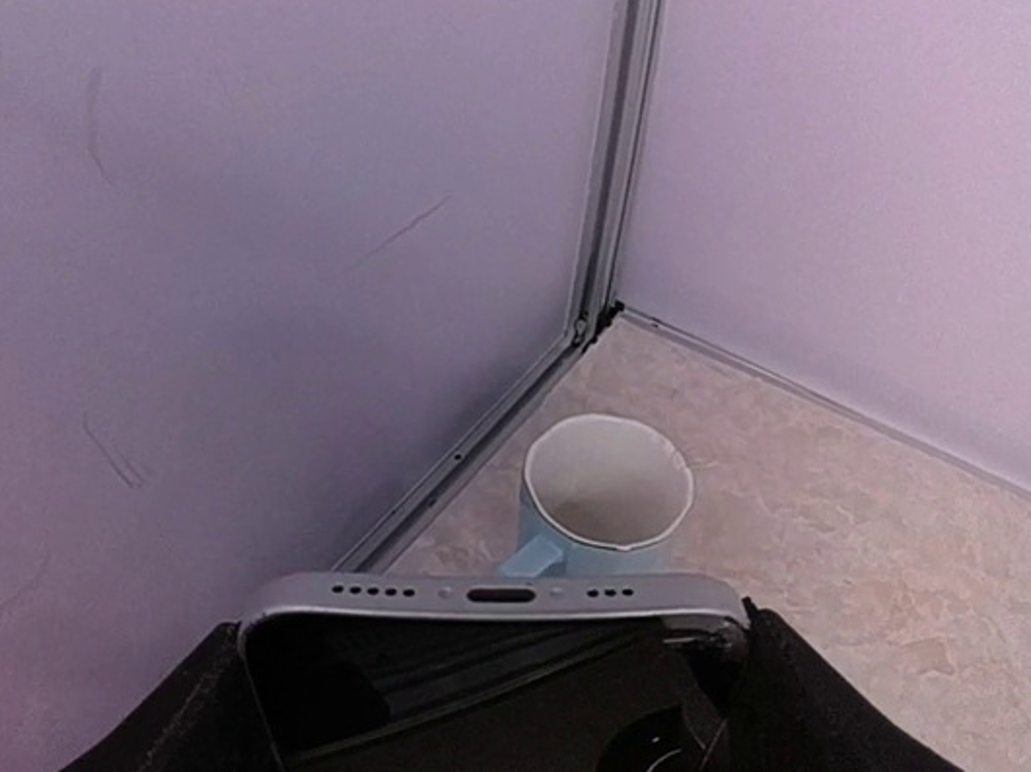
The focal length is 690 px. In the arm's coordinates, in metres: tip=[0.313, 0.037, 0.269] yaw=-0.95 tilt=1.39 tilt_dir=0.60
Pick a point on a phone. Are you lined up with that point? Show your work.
Phone: pixel (485, 677)
Spot straight below the gripper: (495, 657)
Gap right in the picture ≈ -0.003 m
Gap up in the picture ≈ -0.010 m
Picture right, in the arm's axes = (cos(yaw), sin(yaw)) = (cos(-0.95), sin(-0.95)) = (0.582, -0.813)
Picture up, in the arm's axes = (-sin(yaw), cos(yaw)) = (0.813, 0.582)
Move = gap right * picture right + gap up * picture up = -0.003 * (0.582, -0.813) + (-0.010) * (0.813, 0.582) = (-0.010, -0.003) m
New position = tip + move = (0.313, 0.037) + (-0.010, -0.003) = (0.303, 0.034) m
Distance to move = sqrt((-0.010)^2 + (-0.003)^2) = 0.010 m
Lined up (within 0.02 m)? 0.010 < 0.02, so yes
